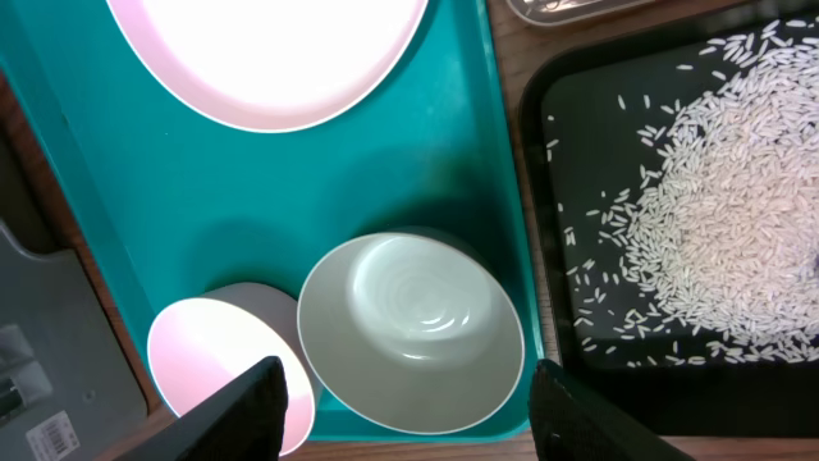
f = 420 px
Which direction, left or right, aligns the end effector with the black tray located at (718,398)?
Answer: right
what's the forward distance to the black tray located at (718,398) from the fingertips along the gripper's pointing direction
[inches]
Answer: 3.8
